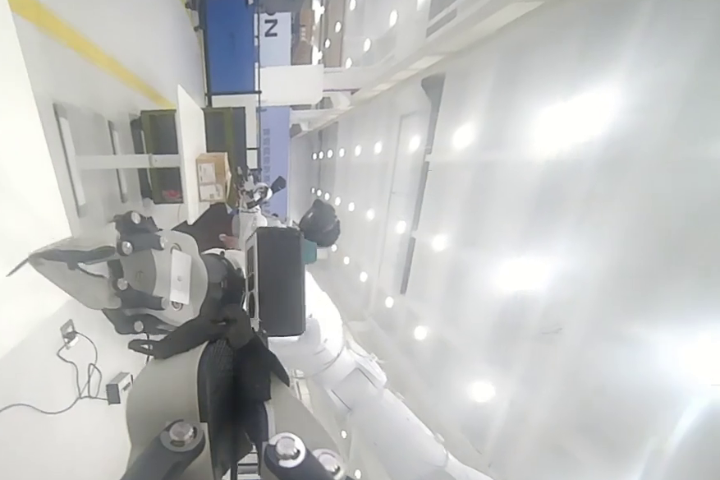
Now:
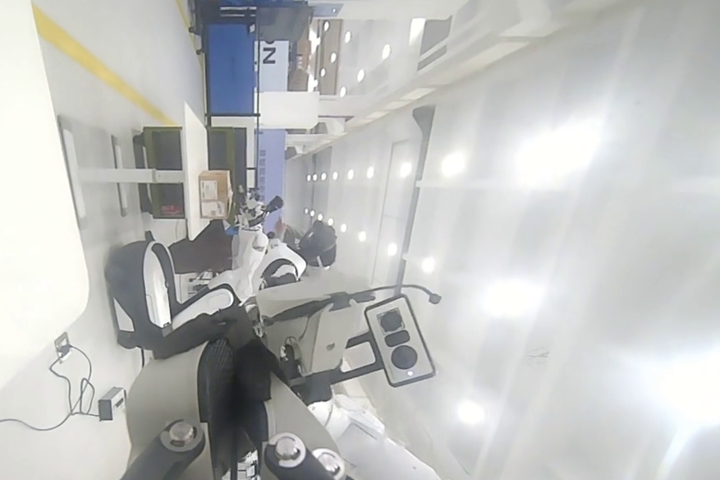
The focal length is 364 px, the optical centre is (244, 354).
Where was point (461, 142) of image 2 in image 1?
[472, 112]
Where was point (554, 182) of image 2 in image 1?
[568, 151]
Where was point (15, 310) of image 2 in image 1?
[8, 292]
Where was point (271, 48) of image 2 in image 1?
[272, 20]
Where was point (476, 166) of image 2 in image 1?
[487, 137]
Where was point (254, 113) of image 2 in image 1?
[256, 90]
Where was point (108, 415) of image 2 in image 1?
[116, 399]
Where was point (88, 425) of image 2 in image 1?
[97, 408]
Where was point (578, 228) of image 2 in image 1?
[593, 198]
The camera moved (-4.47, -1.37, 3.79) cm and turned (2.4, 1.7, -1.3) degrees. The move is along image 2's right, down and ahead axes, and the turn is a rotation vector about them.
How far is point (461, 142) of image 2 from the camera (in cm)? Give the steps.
Same point in image 1: (472, 112)
Lens distortion: small
Without the rotation = (472, 112) rotated by (-2.4, -1.7, 1.3) degrees = (457, 142)
Disparity in x = 457 - 461 = -4 px, too small to triangulate
Depth by eye ~ 492.7 cm
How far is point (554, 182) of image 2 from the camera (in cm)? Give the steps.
Same point in image 1: (568, 151)
Lens distortion: small
Without the rotation = (568, 151) rotated by (-2.4, -1.7, 1.3) degrees = (547, 182)
Disparity in x = 547 - 554 = -7 px, too small to triangulate
Depth by eye ~ 394.4 cm
